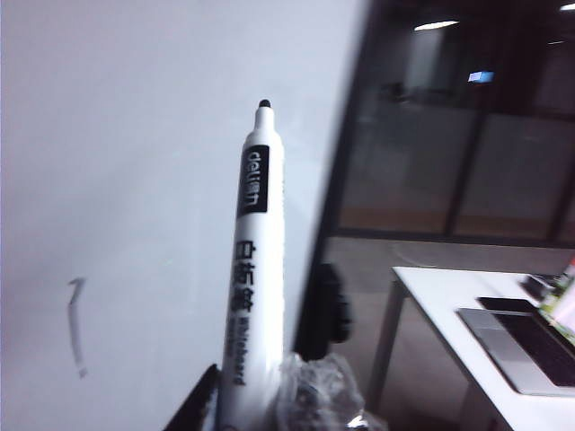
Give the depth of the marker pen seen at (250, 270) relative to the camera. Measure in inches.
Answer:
Roughly 3.9 inches from the viewpoint.
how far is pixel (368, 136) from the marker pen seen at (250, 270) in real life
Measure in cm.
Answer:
That's roughly 325.1 centimetres.
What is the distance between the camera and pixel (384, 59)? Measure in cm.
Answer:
Maybe 303.5 centimetres.
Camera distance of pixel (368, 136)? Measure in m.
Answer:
About 3.231 metres from the camera.
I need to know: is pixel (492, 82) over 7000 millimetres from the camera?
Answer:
No
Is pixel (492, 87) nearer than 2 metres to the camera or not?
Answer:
No
